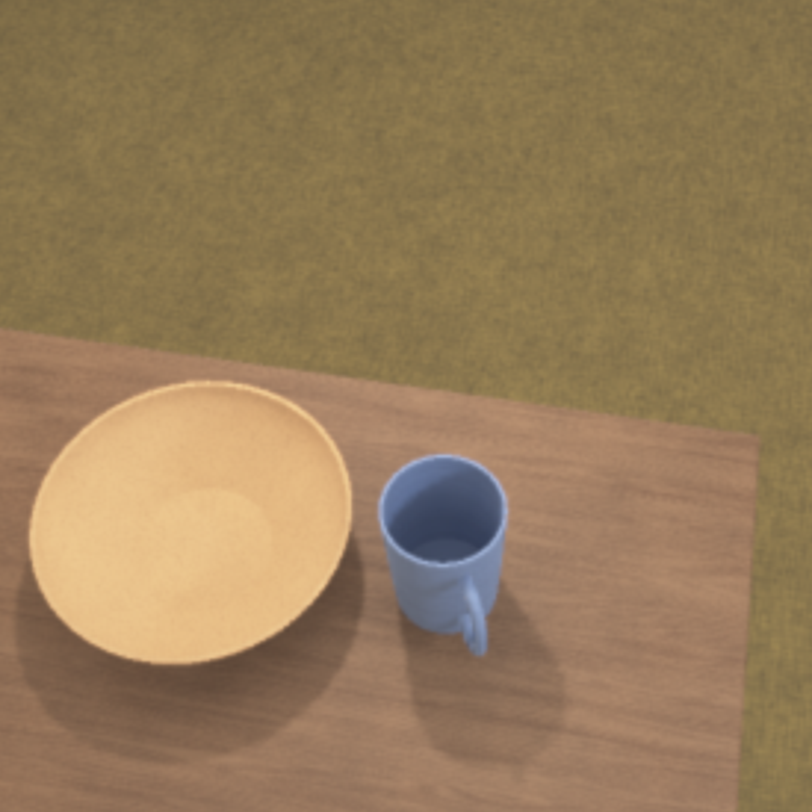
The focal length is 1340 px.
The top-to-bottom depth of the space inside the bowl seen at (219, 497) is 58 millimetres.
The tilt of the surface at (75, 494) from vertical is 45 deg.
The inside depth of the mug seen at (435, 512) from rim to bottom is 115 millimetres.
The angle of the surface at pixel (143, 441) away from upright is 49 deg.
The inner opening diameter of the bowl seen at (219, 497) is 245 millimetres.
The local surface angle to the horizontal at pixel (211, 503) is 1 deg.
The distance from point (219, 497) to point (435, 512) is 192 millimetres.
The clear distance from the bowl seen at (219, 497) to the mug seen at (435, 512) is 31 millimetres.
